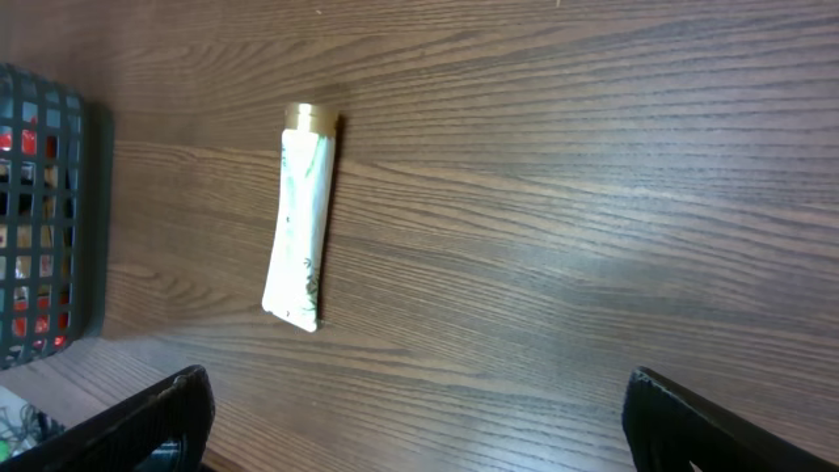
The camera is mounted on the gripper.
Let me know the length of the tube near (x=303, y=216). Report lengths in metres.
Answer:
0.214 m end to end.
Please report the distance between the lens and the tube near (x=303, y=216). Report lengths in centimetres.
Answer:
The camera is 39.3 cm from the tube near (x=303, y=216).
